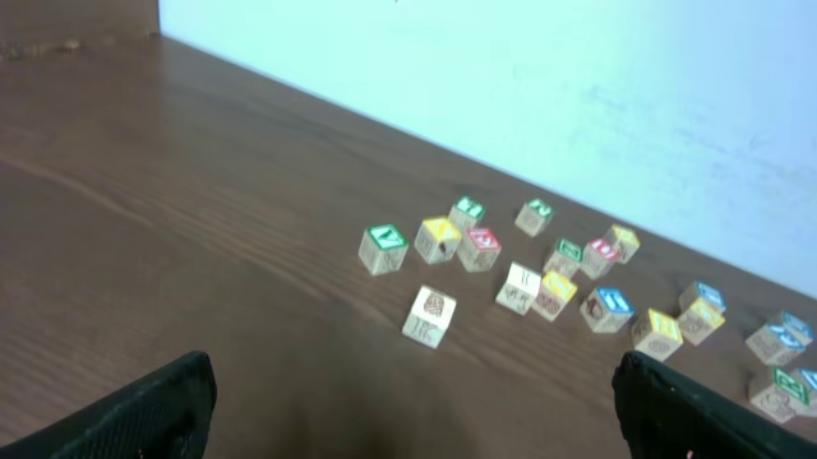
Question: Could you estimate how far the block @ [424, 329] is from the camera, in metres? A rough figure will do.
Answer: 0.31 m.

Question: right shift needed to reach the block @ [424, 329]? Answer yes or no.
Answer: Yes.

